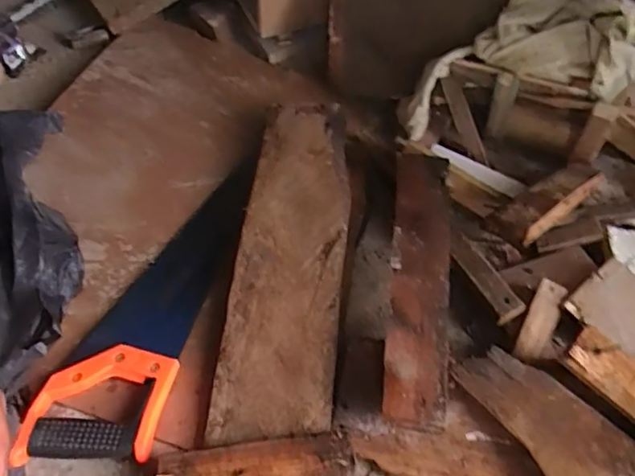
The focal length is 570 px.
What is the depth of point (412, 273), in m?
0.584
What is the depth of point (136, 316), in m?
0.605
